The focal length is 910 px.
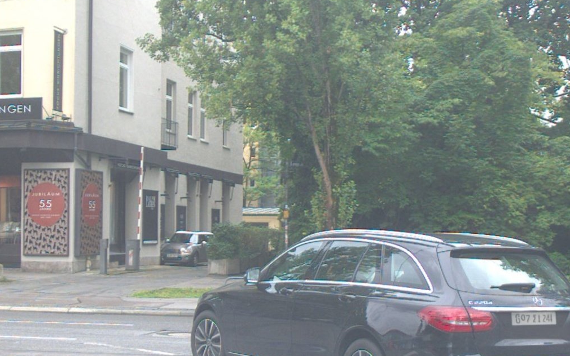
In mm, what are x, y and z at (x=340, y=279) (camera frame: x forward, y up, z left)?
(7884, -838, -476)

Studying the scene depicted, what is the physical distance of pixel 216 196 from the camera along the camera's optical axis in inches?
1843

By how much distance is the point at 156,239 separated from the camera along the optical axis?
3626 cm

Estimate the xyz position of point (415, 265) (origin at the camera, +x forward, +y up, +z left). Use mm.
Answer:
(7112, -647, -1007)

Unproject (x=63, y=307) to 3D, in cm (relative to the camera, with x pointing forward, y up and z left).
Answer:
(1899, -261, 469)

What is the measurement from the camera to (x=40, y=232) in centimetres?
3003

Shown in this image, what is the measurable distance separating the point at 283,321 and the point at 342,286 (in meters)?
0.95

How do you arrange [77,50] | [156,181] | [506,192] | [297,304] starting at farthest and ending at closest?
[156,181] > [77,50] > [506,192] > [297,304]

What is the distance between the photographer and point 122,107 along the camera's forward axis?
33732mm

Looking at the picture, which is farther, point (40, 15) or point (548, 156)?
point (40, 15)

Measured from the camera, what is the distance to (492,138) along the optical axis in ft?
89.3

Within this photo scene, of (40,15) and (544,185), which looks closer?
(544,185)

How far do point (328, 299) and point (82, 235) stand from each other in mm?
23091

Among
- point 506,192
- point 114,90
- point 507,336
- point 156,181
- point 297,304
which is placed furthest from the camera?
point 156,181

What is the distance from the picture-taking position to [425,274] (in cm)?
688

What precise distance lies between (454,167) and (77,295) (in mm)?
12061

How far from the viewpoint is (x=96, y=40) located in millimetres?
31443

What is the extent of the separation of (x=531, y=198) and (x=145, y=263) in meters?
15.4

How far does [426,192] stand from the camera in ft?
88.3

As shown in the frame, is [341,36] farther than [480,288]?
Yes

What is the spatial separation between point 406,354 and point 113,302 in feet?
46.2

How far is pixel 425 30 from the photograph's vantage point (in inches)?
1352

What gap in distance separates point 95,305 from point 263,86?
20.0 feet
